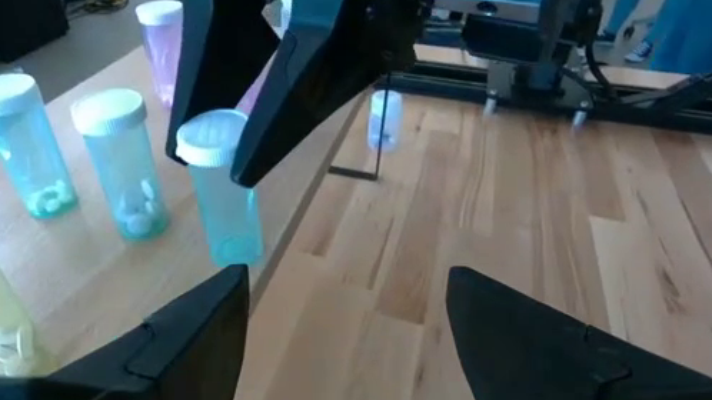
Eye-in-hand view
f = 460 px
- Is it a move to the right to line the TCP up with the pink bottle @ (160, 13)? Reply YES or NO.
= NO
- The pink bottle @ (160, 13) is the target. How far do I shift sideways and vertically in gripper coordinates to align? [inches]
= left 3.9, then up 2.8
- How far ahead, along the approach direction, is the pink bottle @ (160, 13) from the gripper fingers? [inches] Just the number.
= 7.6
